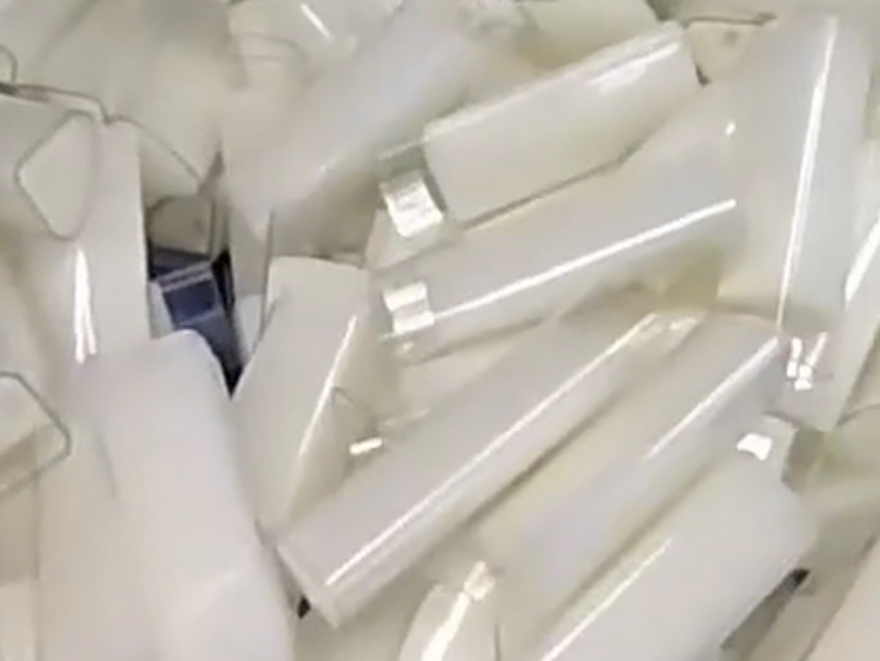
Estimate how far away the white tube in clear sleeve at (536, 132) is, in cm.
28.5
